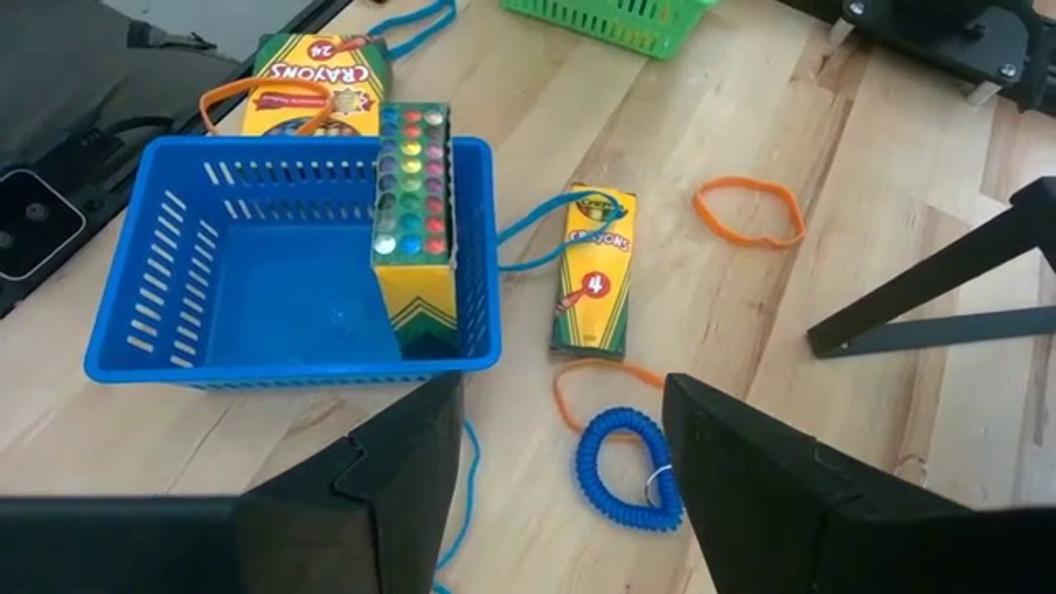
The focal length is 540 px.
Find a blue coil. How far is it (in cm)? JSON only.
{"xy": [621, 419], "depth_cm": 24.9}
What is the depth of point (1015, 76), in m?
0.355
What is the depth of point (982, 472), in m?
0.266
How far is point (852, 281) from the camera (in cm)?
30.7
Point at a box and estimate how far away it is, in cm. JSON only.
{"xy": [596, 263], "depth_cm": 27.9}
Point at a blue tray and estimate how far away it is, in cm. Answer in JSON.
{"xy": [243, 307], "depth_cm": 26.6}
